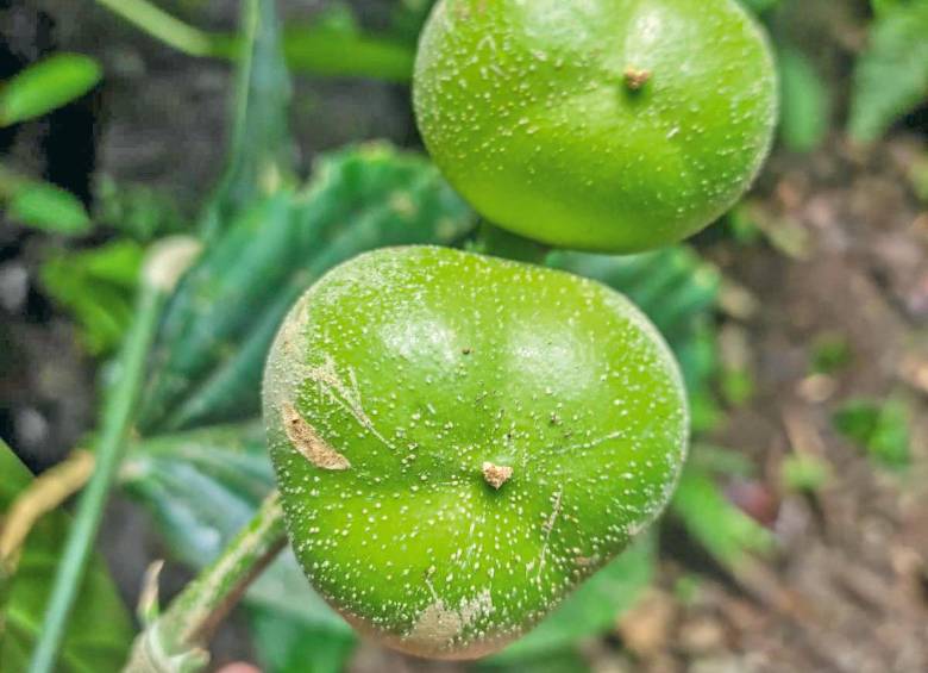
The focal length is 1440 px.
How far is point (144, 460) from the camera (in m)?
0.198
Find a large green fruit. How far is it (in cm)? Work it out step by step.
Location: (464, 441)
Edges: (286, 498), (678, 373)
Span in pixels = √((678 − 286)² + (498 − 373)²) = 411 px
Real span ≈ 3.6 cm
Depth = focal length × real span / span in pixels = 1440 × 3.6 / 411 = 12.6 cm
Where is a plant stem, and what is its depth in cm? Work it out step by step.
Location: (208, 598)
Edges: (144, 672), (282, 512)
Span in pixels = √((282 − 144)² + (672 − 512)²) = 211 px
Real span ≈ 2.0 cm
Depth = focal length × real span / span in pixels = 1440 × 2.0 / 211 = 13.6 cm
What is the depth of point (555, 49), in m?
0.126
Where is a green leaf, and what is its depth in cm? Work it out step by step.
Location: (281, 273)
Edges: (140, 413), (419, 156)
Span in pixels = √((419 − 140)² + (413 − 156)²) = 379 px
Real span ≈ 5.2 cm
Depth = focal length × real span / span in pixels = 1440 × 5.2 / 379 = 19.8 cm
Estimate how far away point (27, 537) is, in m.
0.186
